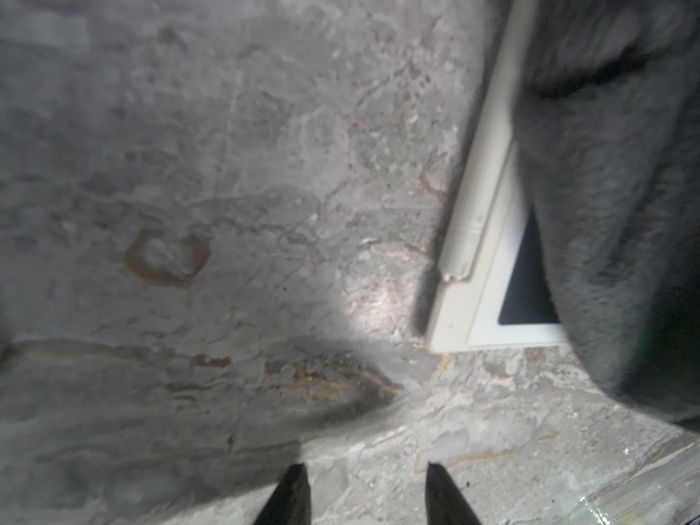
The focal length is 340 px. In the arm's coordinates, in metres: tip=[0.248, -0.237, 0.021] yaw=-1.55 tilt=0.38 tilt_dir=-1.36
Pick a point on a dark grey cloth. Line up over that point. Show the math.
Dark grey cloth: at (691, 118)
Going straight down, the gripper lands at: (356, 454)
Gap right in the image ≈ 0.056 m
Gap up in the image ≈ 0.087 m
Image right, in the arm's axes = (cos(yaw), sin(yaw)) = (cos(-1.55), sin(-1.55)) = (0.021, -1.000)
Image up, in the arm's axes = (-sin(yaw), cos(yaw)) = (1.000, 0.021)
Move = gap right × image right + gap up × image up = 0.056 × (0.021, -1.000) + 0.087 × (1.000, 0.021) = (0.088, -0.054) m
Goal = tip + move = (0.248, -0.237) + (0.088, -0.054) = (0.336, -0.291) m
Distance to move = √(0.088² + (-0.054)²) = 0.103 m
Already lined up (within 0.02 m)? 0.103 ≥ 0.02, so no
